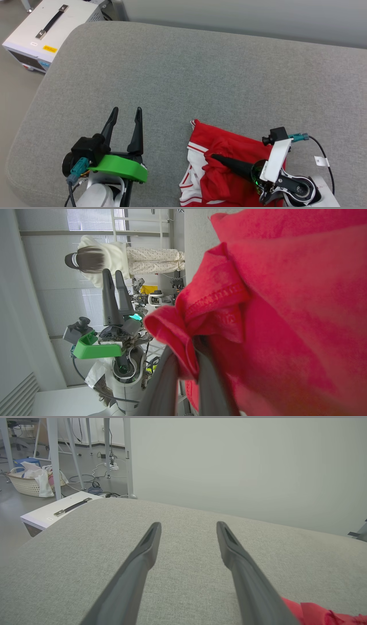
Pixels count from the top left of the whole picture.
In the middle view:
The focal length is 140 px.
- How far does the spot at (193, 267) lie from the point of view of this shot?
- 33 cm, roughly.
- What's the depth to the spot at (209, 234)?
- It's roughly 22 cm from the lens.
